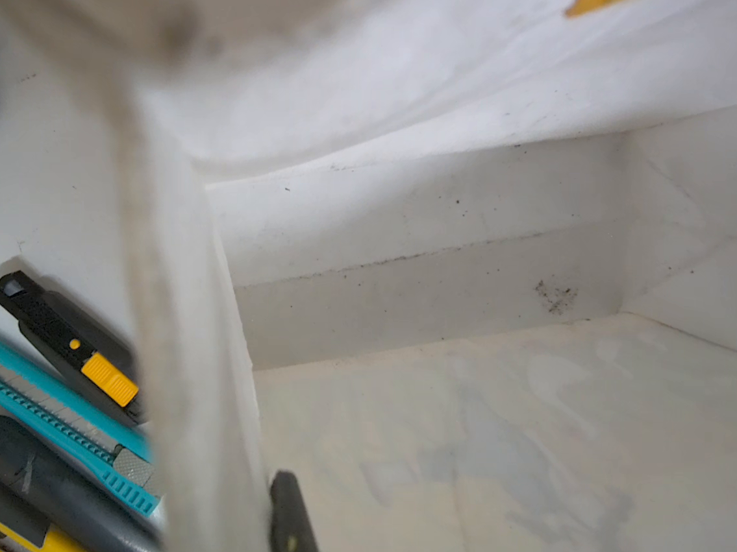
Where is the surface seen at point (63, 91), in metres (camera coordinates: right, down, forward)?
(-0.165, -0.094, 0.201)

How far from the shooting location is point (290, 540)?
7.3cm

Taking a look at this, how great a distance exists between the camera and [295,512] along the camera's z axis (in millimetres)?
81

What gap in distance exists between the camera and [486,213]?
12.22 inches

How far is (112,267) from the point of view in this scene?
223mm

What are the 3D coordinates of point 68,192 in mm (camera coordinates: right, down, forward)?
(-165, -43, 208)

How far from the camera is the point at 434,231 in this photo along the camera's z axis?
0.977 feet

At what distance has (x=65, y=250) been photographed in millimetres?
211

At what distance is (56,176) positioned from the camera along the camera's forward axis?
0.20m

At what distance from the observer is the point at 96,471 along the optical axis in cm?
22.3

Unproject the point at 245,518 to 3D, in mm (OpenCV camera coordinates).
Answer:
(-22, 40, 77)

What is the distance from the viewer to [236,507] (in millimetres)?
76
